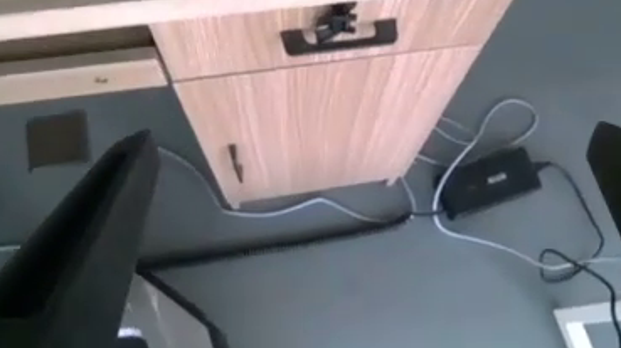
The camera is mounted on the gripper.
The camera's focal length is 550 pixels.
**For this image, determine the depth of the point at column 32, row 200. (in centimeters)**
about 102.1 cm

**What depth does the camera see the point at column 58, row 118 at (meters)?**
about 1.071 m

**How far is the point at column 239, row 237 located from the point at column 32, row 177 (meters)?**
about 0.400 m

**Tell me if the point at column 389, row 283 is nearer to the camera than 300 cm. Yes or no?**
yes

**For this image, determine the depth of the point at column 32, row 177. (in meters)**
about 1.034 m

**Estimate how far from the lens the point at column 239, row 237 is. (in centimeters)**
about 105.7 cm

